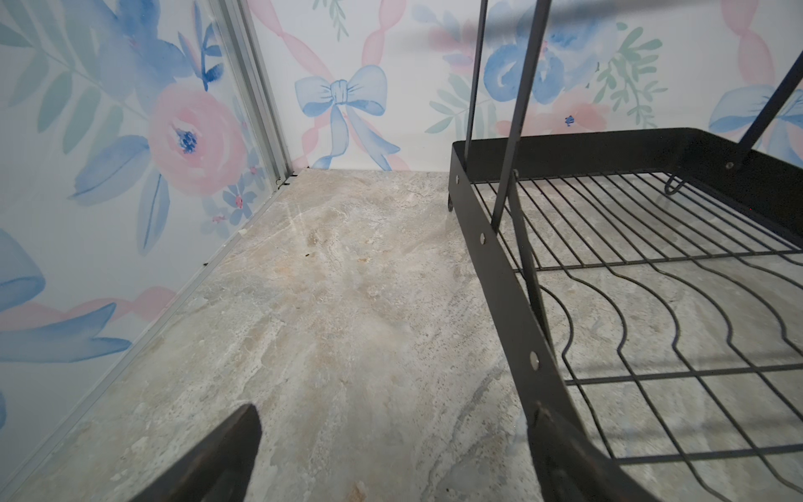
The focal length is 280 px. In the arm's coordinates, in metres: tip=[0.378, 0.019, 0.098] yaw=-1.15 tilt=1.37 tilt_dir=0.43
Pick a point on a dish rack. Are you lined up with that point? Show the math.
Dish rack: at (634, 236)
Spot straight below the gripper: (405, 491)
Gap right in the picture ≈ 0.227 m
Gap up in the picture ≈ 0.179 m
Picture right, in the arm's axes = (cos(yaw), sin(yaw)) = (cos(-1.15), sin(-1.15)) = (0.408, -0.913)
Picture up, in the arm's axes = (-sin(yaw), cos(yaw)) = (0.913, 0.408)
Move = gap right · picture right + gap up · picture up = 0.227 · (0.408, -0.913) + 0.179 · (0.913, 0.408) = (0.256, -0.134) m
Goal = tip + move = (0.378, 0.019) + (0.256, -0.134) = (0.634, -0.115) m
Length of the move = √(0.256² + (-0.134)²) = 0.289 m
Lined up (within 0.02 m)? 0.289 ≥ 0.02, so no
